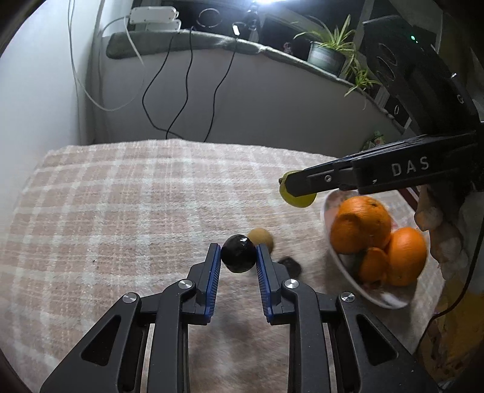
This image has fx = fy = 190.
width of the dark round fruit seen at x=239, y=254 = 0.02 metres
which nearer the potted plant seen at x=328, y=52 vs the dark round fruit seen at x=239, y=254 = the dark round fruit
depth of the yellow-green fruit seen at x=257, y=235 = 0.16 metres
